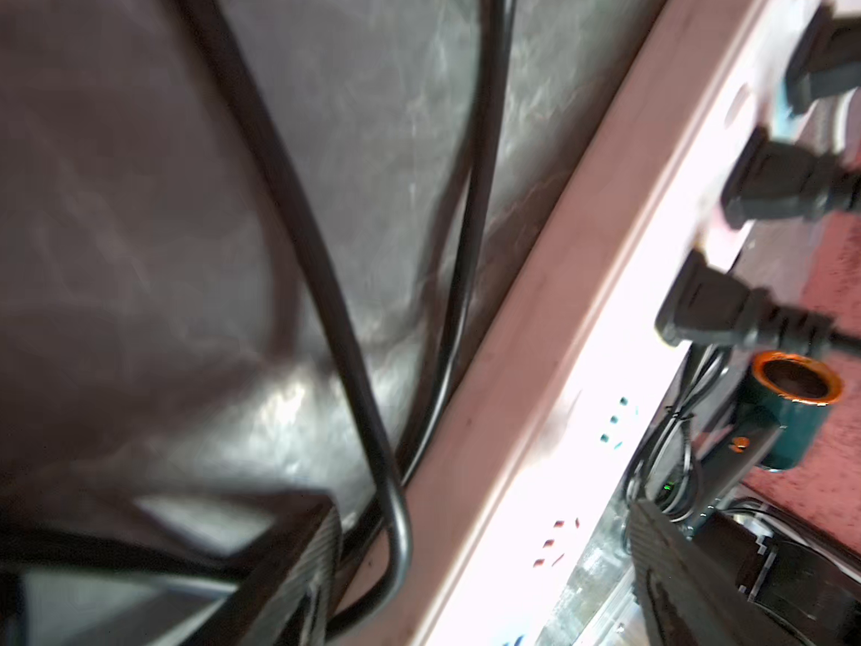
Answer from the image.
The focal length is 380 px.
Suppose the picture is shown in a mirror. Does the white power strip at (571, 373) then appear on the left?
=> yes
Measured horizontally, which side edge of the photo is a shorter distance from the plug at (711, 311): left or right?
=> right
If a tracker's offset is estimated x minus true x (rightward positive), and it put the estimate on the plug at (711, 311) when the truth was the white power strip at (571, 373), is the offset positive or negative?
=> positive
